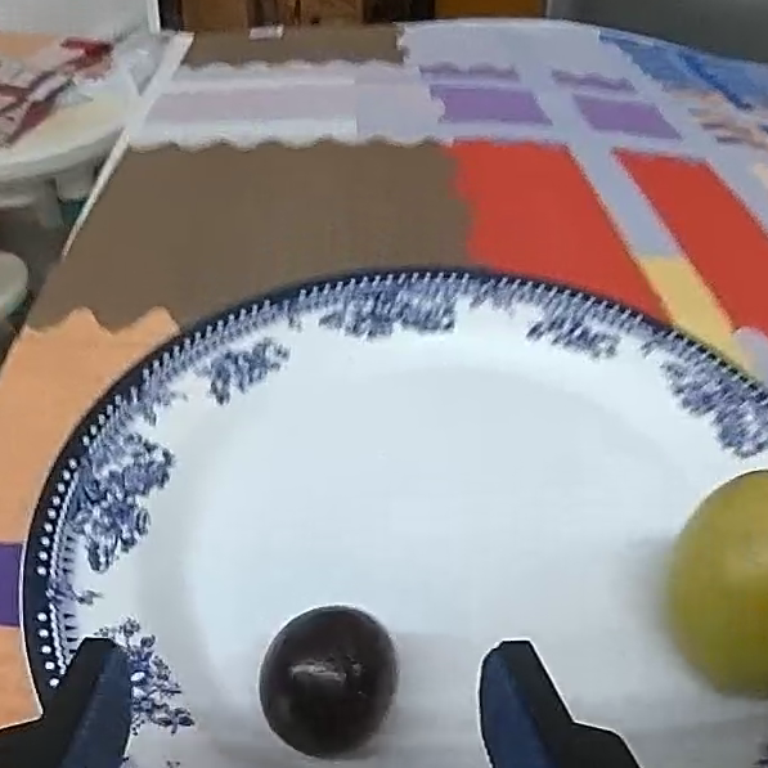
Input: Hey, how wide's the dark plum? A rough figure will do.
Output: 26 mm.
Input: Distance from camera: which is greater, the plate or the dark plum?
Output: The plate.
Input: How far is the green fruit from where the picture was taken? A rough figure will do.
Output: 138 mm.
